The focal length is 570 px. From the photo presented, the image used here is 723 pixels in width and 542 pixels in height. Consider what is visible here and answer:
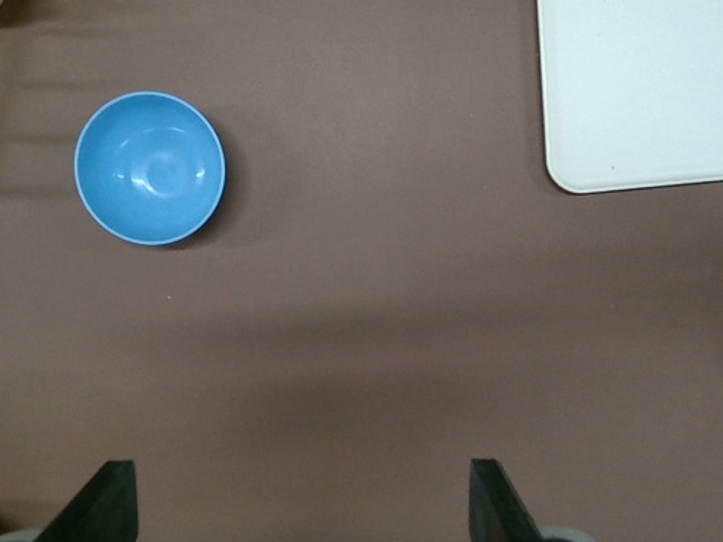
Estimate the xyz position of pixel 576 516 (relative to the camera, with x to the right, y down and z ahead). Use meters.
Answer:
(0.222, 0.254, 0.596)

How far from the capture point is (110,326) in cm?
55.8

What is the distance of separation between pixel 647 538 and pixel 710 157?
393 millimetres

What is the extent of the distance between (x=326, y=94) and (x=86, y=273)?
0.968 feet

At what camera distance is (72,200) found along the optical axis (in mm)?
542

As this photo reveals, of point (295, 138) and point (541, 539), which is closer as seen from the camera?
point (541, 539)

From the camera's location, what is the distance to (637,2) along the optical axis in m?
0.53

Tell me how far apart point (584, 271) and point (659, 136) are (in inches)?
5.74

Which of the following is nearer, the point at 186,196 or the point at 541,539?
the point at 541,539

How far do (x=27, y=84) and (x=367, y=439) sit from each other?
0.48m

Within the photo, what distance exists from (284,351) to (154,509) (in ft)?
0.71

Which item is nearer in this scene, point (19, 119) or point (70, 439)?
point (19, 119)

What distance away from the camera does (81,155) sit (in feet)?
1.59

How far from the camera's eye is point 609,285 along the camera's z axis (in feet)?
1.86

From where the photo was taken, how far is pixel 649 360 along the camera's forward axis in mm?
577

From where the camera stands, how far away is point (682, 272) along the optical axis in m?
0.57

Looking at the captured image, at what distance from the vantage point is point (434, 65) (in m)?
0.53

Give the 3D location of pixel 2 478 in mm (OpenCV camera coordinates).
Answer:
(-374, 216, 576)

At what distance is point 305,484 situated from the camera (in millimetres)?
583

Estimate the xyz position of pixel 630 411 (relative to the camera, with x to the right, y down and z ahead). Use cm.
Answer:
(27.2, 14.2, 58.3)

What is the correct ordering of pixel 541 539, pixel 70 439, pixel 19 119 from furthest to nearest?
pixel 70 439, pixel 19 119, pixel 541 539

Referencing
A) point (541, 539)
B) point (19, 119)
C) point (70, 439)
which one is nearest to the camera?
point (541, 539)

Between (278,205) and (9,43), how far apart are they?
30.1 centimetres
